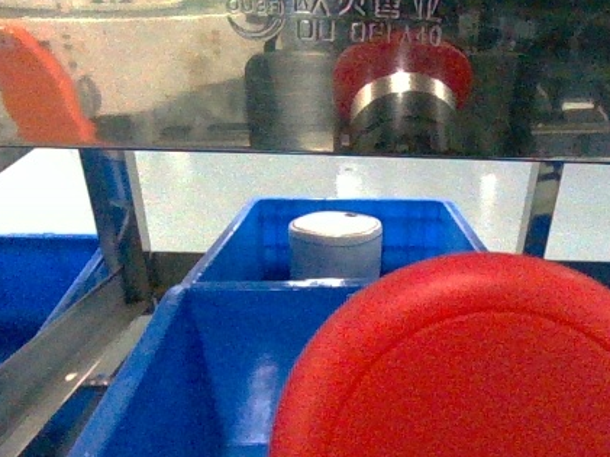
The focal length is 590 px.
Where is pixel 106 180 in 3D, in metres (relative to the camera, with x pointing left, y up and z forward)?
(0.292, 0.070, 0.917)

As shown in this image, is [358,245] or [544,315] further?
[358,245]

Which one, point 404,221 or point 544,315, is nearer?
point 544,315

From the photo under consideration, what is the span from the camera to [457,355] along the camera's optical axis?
0.058m

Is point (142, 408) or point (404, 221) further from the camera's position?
point (404, 221)

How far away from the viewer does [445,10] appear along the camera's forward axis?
15.1 centimetres

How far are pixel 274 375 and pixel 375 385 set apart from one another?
0.516m

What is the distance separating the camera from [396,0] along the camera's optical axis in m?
0.151

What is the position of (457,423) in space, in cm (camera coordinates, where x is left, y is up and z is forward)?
(-1.6, -2.1, 5.9)

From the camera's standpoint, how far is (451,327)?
0.058 m

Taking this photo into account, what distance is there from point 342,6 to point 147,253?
33.03 inches

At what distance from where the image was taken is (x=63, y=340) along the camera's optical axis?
0.777 metres

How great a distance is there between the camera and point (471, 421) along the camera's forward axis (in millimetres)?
59

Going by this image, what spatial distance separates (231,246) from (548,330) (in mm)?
707

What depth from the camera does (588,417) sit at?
0.057 meters

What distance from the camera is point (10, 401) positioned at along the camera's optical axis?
0.652 m

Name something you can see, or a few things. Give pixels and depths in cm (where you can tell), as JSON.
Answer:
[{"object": "white tub", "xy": [335, 248], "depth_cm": 83.5}, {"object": "red button", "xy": [486, 438]}, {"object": "blue bin", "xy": [210, 389], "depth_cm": 56.0}]
